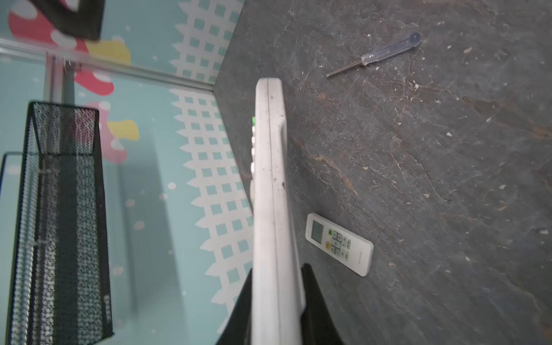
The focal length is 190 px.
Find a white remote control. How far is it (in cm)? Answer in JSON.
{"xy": [349, 248], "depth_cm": 32.7}
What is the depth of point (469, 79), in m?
0.220
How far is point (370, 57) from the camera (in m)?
0.295
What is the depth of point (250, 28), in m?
0.554
